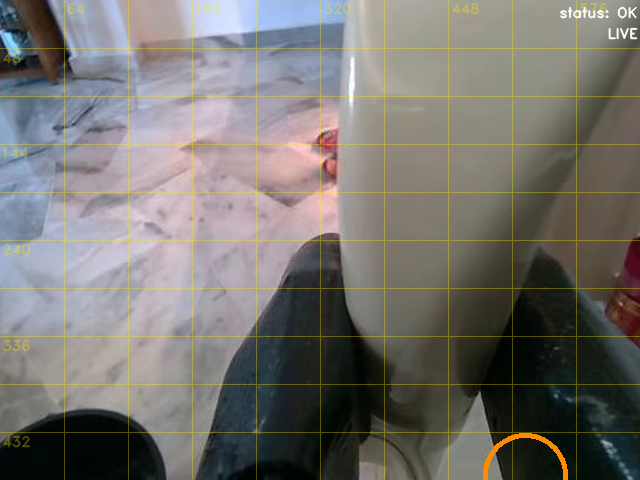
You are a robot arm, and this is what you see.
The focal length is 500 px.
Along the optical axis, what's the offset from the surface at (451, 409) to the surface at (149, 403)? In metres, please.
0.973
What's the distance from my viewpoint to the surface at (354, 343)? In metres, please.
0.065
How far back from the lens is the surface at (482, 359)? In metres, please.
0.066
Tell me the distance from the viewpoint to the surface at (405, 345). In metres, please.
0.063
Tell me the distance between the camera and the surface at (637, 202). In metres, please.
0.918
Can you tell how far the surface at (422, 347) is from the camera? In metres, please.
0.062
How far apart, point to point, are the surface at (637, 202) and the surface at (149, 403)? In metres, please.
1.037
